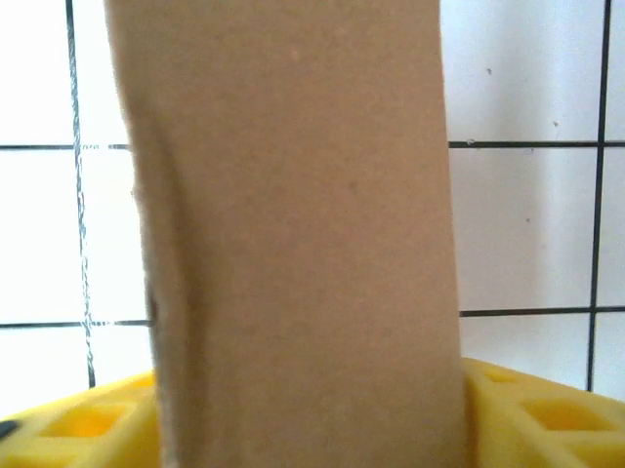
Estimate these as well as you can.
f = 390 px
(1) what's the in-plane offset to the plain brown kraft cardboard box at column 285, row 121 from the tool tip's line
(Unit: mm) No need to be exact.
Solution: Just 7 mm left and 61 mm up.
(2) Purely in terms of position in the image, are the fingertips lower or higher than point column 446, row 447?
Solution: In the image, the fingertips appear higher than point column 446, row 447.
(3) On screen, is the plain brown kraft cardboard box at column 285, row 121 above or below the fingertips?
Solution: In the photo, the plain brown kraft cardboard box at column 285, row 121 is above the fingertips.
